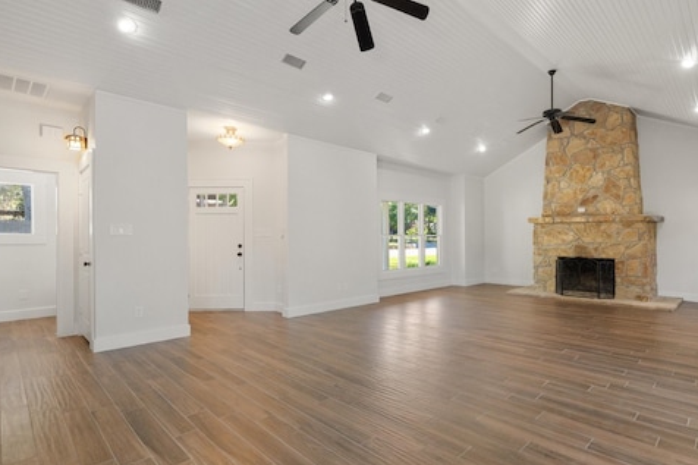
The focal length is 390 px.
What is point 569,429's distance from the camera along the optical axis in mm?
2380

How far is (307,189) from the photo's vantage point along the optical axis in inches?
252

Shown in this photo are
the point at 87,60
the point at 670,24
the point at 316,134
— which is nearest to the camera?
the point at 670,24

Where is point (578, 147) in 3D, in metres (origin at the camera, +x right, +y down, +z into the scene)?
(4.66, -1.71, 7.82)

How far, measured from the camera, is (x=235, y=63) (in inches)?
172

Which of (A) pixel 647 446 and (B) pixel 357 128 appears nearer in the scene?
(A) pixel 647 446

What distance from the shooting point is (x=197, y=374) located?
11.5 ft

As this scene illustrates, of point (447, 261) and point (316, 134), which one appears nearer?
point (316, 134)

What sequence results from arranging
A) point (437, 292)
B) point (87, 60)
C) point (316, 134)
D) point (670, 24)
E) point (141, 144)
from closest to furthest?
point (670, 24) < point (87, 60) < point (141, 144) < point (316, 134) < point (437, 292)

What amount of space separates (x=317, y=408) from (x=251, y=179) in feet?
15.4

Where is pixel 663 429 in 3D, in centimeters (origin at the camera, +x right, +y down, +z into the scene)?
(198, 124, 236)

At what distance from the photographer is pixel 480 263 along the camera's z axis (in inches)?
395

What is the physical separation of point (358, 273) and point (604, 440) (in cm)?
516

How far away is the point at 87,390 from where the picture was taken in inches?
125

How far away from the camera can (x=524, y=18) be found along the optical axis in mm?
4001

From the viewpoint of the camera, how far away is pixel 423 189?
915 centimetres

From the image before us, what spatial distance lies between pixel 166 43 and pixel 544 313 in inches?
245

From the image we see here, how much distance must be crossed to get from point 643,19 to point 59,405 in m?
5.69

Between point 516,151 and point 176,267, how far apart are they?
308 inches

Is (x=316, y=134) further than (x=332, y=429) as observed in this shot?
Yes

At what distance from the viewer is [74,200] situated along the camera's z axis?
17.3 feet

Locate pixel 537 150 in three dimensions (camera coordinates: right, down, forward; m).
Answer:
(4.44, -1.92, 9.10)

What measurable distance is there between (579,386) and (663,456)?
3.31ft
